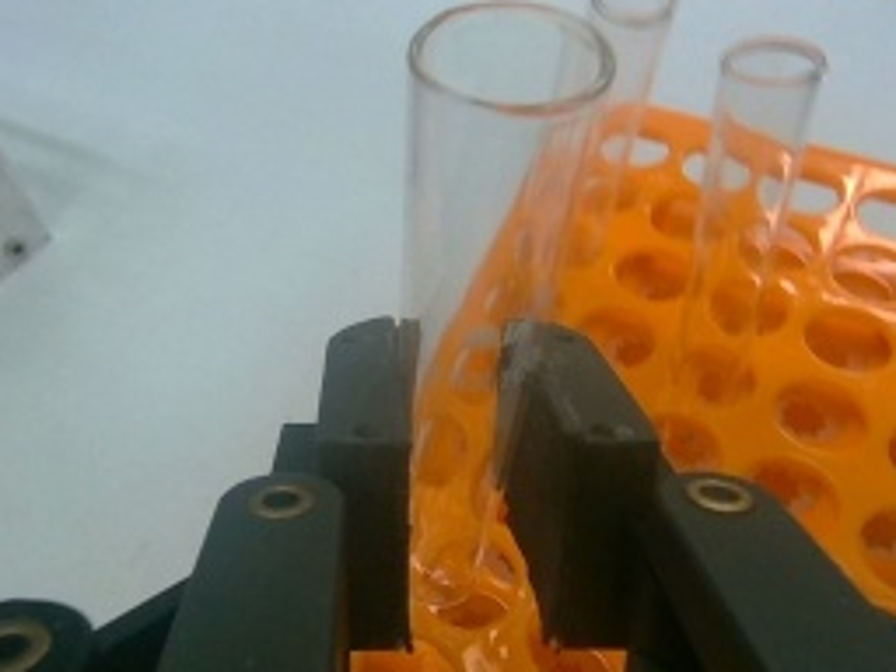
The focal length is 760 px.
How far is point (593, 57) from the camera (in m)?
0.071
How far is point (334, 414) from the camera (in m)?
0.083
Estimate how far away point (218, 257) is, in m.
0.272
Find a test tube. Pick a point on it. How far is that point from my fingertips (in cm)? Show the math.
Where the fingertips would meet: at (458, 436), depth ≈ 11.2 cm
Test tube: at (771, 68), depth ≈ 11.6 cm
Ahead = object depth - fingertip depth = 11.6 - 11.2 = 0.4 cm
Right of the fingertips ≈ 4.8 cm
Down from the fingertips ≈ -5.6 cm
Distance = √(ahead² + right² + down²) = √(0.4² + 4.8² + (-5.6)²) = 7.4 cm
